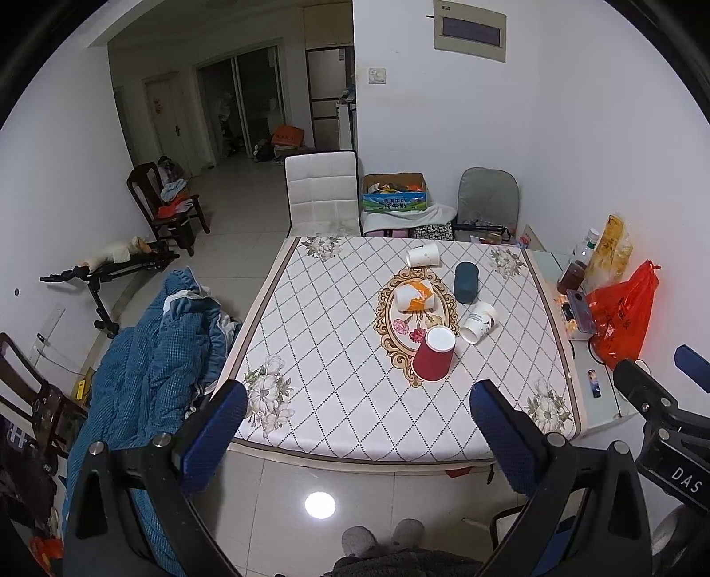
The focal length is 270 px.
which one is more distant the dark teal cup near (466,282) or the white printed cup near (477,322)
the dark teal cup
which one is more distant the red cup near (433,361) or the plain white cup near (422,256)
the plain white cup
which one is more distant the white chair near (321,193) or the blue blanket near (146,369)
the white chair
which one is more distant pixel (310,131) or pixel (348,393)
pixel (310,131)
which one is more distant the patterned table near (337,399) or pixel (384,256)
pixel (384,256)
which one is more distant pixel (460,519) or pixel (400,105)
pixel (400,105)
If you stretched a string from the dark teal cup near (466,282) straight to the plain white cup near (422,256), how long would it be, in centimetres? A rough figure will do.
16 centimeters
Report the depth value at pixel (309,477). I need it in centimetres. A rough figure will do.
102 centimeters
